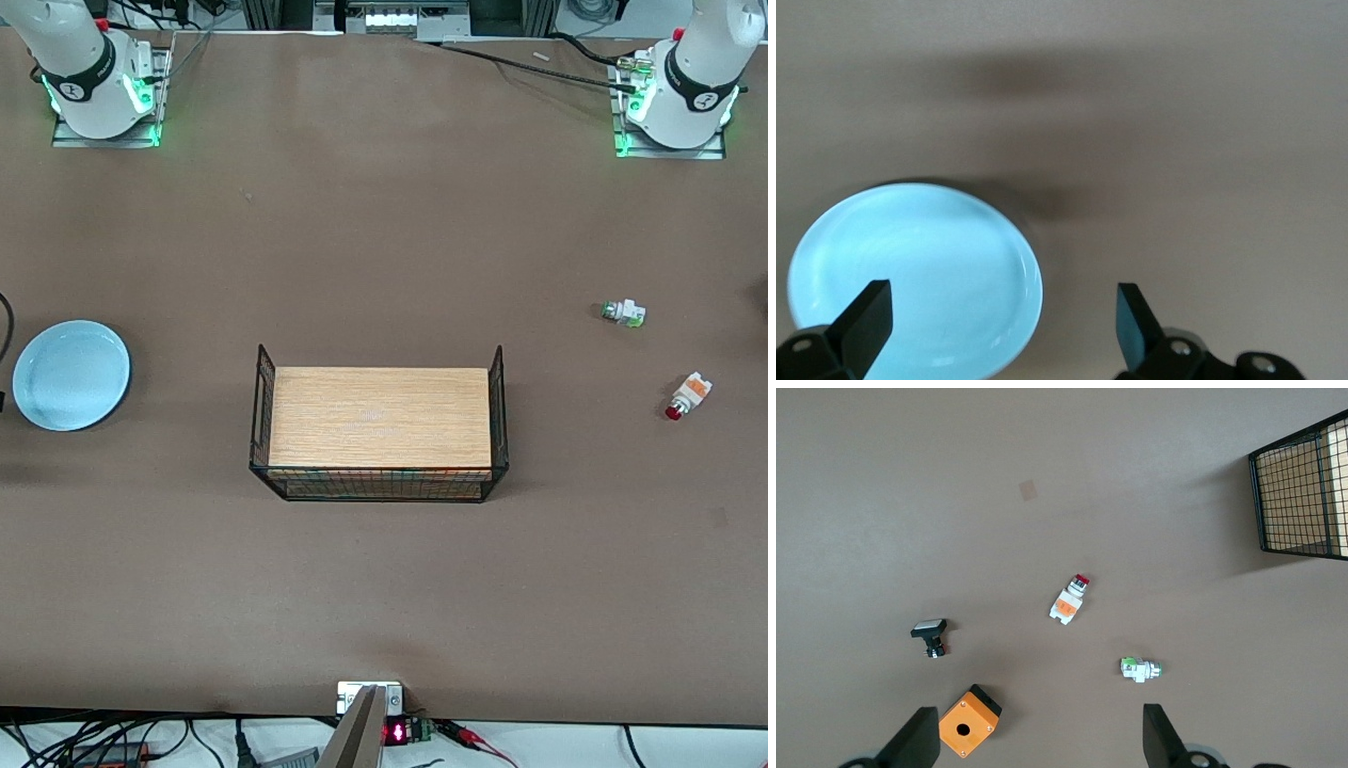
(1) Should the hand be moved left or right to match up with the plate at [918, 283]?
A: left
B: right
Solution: A
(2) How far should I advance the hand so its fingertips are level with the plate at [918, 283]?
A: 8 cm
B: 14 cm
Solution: B
